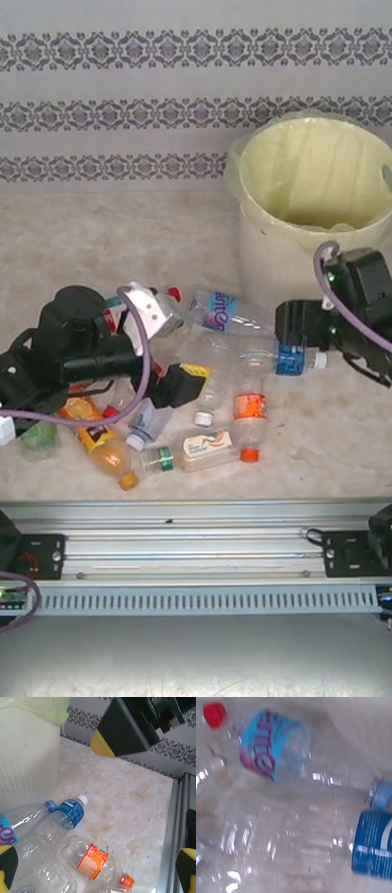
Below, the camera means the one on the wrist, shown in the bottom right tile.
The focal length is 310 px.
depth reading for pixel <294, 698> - 404mm
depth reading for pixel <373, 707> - 202mm
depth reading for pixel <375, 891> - 309mm
